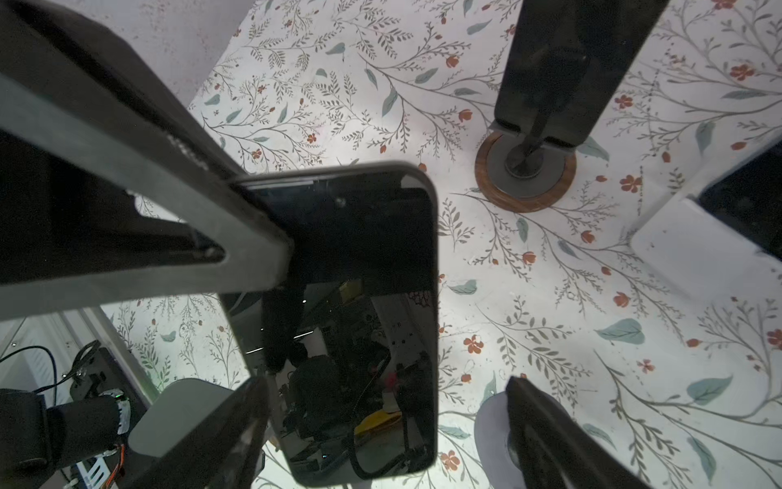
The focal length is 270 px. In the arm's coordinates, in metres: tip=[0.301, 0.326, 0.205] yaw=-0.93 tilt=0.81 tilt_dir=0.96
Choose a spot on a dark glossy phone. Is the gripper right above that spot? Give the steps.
Dark glossy phone: at (576, 45)
Spot straight below the gripper: (392, 388)
Offset right in the image ~ 0.105 m
Offset up in the image ~ 0.174 m
Image right, in the arm's axes = (cos(yaw), sin(yaw)) = (cos(-0.93), sin(-0.93)) = (0.598, -0.802)
Image up, in the arm's axes = (-sin(yaw), cos(yaw)) = (0.802, 0.598)
Move = offset right * image right + offset up * image up = 0.105 * (0.598, -0.802) + 0.174 * (0.802, 0.598) = (0.202, 0.020) m
Target = tip + move = (0.301, 0.326) + (0.202, 0.020) = (0.503, 0.346) m
Distance to move = sqrt(0.202**2 + 0.020**2) = 0.203 m
Lined up (within 0.02 m)? 0.203 >= 0.02, so no
